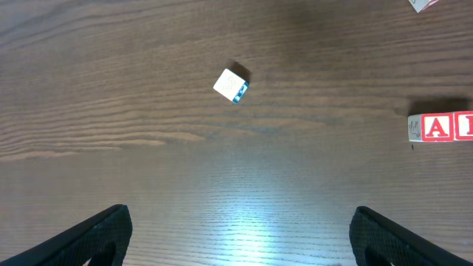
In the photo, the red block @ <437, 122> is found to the right of the gripper.
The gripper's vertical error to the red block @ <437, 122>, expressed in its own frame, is 2.6 centimetres down.
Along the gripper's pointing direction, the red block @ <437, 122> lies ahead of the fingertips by 15.8 centimetres.
